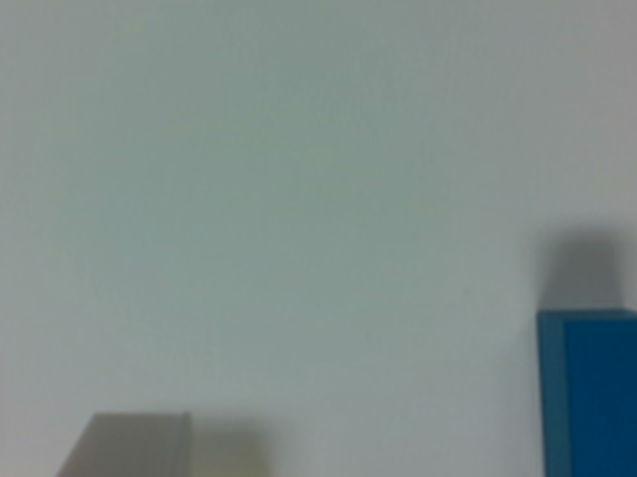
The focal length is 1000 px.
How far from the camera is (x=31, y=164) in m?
0.331

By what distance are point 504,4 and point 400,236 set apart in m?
0.084

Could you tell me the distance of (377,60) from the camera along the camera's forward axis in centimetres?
33.4

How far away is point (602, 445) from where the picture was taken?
1.037 ft

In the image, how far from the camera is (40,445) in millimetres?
336

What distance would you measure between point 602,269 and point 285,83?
121 millimetres

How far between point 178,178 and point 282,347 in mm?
67

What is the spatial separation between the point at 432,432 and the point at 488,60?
0.125m

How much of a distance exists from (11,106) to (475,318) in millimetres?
171

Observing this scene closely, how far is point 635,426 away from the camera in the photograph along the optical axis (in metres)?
0.316

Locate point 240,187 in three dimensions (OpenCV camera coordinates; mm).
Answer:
(-26, -17, 334)

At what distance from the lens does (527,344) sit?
1.121ft

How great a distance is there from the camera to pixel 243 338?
1.106ft

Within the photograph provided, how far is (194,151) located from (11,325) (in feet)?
0.278

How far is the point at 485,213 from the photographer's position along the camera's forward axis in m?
0.339

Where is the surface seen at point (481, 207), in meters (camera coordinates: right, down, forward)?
(0.054, -0.011, 0.339)

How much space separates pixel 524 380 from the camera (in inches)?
13.48

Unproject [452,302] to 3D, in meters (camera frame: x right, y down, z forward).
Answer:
(0.044, 0.021, 0.340)
